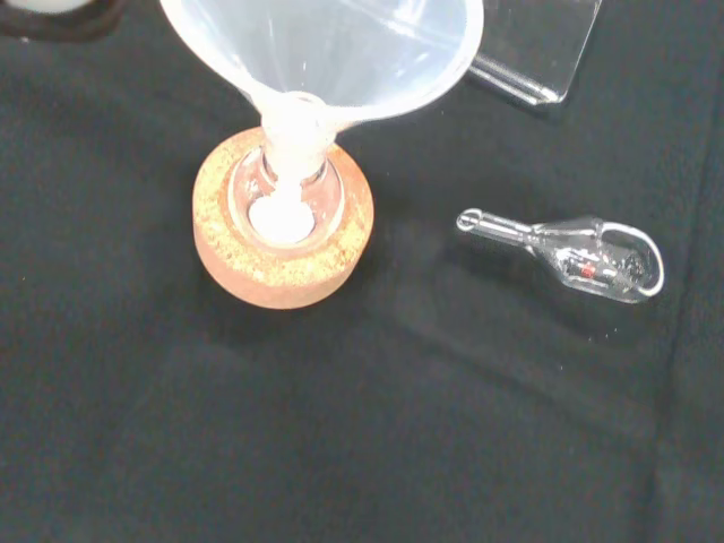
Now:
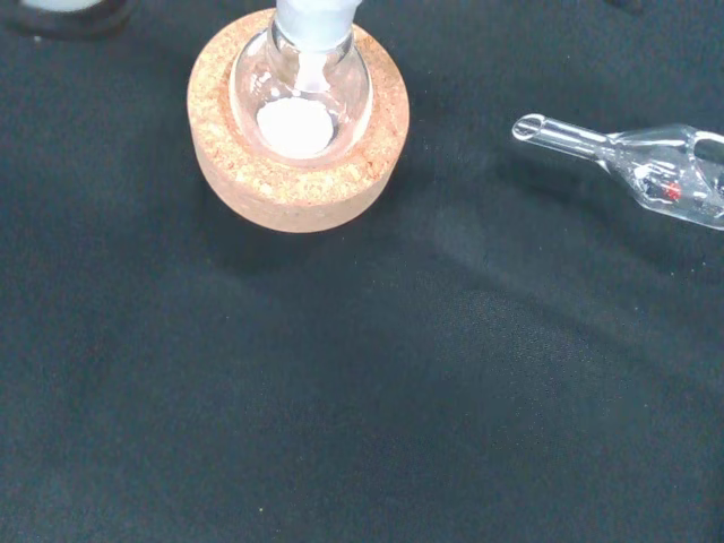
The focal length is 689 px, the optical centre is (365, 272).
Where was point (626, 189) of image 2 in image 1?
[549, 269]
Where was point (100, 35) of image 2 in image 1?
[112, 145]
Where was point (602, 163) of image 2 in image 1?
[529, 248]
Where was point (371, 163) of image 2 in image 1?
[344, 252]
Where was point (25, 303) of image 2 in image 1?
[50, 374]
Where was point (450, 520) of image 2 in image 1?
out of view
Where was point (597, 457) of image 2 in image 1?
[534, 495]
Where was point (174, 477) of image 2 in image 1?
[179, 522]
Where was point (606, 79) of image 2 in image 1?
[532, 179]
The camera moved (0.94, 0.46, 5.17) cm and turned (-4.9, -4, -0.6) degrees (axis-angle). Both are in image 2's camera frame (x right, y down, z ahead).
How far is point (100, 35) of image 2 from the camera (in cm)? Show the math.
In image 1: (112, 145)
Lens distortion: small
With the camera's turn undone = (112, 145) rotated by (4.9, 4, 0.6) degrees = (163, 84)
Shift in x = 163 − 100 = 63 px
Pixels from centre = 163 − 365 = -202 px
Depth = (focal length × move right − pixels from centre × move ahead) / shift = (689 × 0.94 − (-202) × 5.17) / 63 = (647.66 − (-1044.34)) / 63 = 1692 / 63 = 26.9 cm
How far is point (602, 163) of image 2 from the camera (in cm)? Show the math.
In image 1: (529, 248)
Lens distortion: small
With the camera's turn undone = (529, 248) rotated by (4.9, 4, 0.6) degrees = (583, 190)
Shift in y = 190 − 163 = 27 px
Pixels from centre = 190 − 272 = -82 px
Depth = (focal length × move down − pixels from centre × move ahead) / shift = (689 × 0.46 − (-82) × 5.17) / 27 = (316.94 − (-423.94)) / 27 = 740.88 / 27 = 27.4 cm
